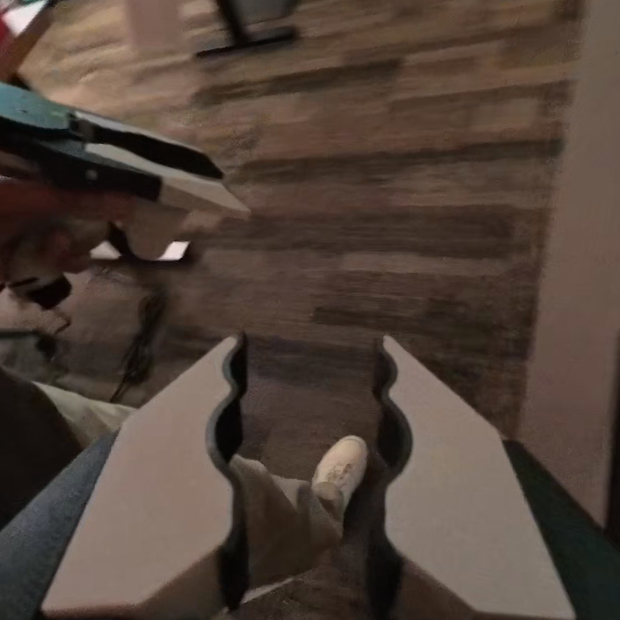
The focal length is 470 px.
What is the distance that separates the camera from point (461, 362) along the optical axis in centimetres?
116.9

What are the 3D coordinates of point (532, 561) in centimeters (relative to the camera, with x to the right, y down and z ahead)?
(3.3, 3.7, 6.4)

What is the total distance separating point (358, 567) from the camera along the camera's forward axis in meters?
0.969

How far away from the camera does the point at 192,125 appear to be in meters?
2.263

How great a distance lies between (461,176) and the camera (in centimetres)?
152.2

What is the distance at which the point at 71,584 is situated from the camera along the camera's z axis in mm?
60

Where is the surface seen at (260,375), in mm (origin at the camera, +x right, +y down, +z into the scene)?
(-144, 203, 1358)

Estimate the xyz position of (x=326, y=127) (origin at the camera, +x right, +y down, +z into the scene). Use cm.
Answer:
(6.4, -66.4, 190.4)

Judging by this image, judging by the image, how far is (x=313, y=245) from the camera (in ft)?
5.167

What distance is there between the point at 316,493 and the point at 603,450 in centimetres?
67.2

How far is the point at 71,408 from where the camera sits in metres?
0.379

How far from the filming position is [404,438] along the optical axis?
0.093 metres

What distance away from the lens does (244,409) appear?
1.310 metres

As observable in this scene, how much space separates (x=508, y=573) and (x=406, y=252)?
1.405 metres
